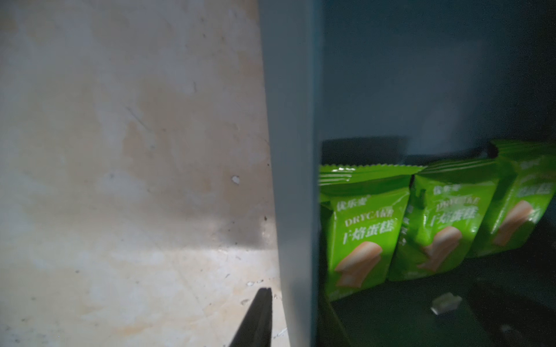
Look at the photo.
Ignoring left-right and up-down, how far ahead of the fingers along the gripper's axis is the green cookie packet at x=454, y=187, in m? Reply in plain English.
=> The approach-axis offset between the TCP and the green cookie packet at x=454, y=187 is 0.017 m.
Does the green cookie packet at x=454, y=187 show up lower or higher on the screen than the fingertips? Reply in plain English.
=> The green cookie packet at x=454, y=187 is higher in the image.
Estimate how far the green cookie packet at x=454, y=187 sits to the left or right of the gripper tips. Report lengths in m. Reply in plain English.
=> The TCP must translate sideways to align with the green cookie packet at x=454, y=187, by 0.081 m right.
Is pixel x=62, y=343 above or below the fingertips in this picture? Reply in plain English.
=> Pixel x=62, y=343 appears below the fingertips in the picture.
